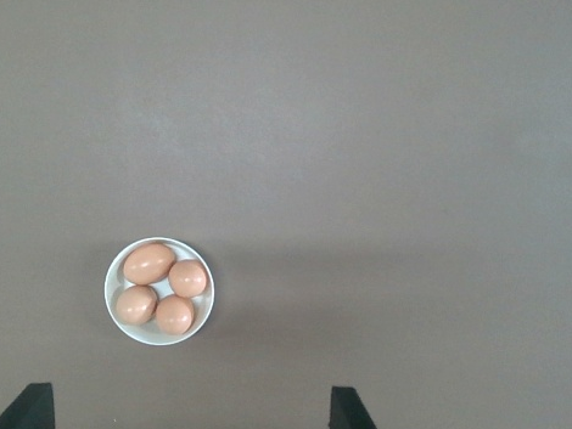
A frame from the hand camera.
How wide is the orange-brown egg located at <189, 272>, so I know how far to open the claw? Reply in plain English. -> The orange-brown egg located at <189, 272>: about 1.6 in.
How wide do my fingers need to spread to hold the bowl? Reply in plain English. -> 4.7 in or so.
